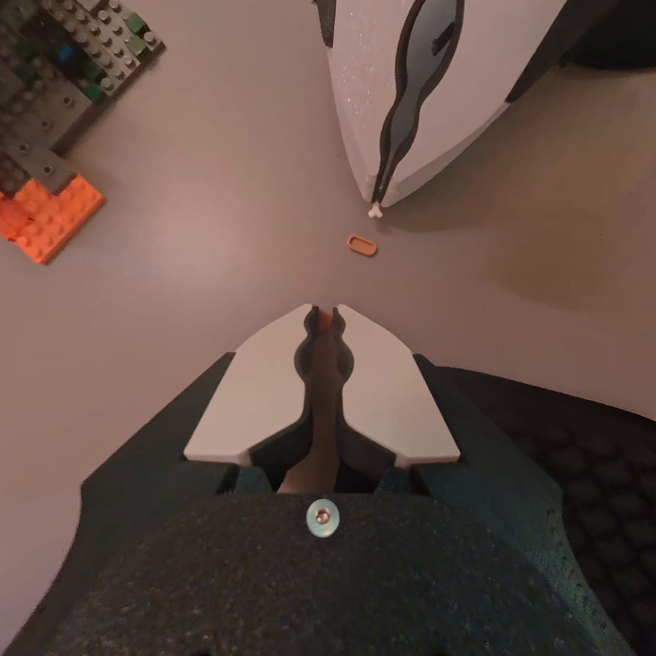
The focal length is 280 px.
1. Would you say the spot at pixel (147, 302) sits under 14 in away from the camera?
Yes
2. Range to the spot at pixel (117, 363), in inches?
5.7 in
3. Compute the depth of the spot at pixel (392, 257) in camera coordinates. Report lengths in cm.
14.7 cm
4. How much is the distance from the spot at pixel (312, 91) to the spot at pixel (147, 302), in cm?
14.3 cm
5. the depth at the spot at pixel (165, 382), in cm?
14.6 cm
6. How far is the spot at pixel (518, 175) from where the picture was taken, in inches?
5.8 in
